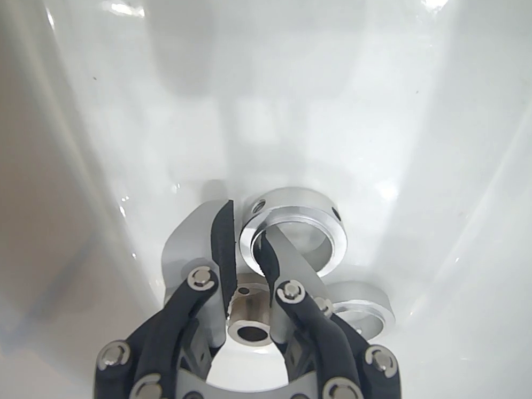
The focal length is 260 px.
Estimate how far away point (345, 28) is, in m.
0.08
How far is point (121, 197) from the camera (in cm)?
12.6
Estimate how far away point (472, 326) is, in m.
0.16
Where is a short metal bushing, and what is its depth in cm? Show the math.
Location: (247, 327)
Edge pixels: (246, 273), (250, 347)
Span in the image = √((250 - 246)² + (347 - 273)²) = 74 px
Actual span ≈ 4.6 cm
Distance from the camera = focal length × actual span / span in the image = 260 × 4.6 / 74 = 16.2 cm
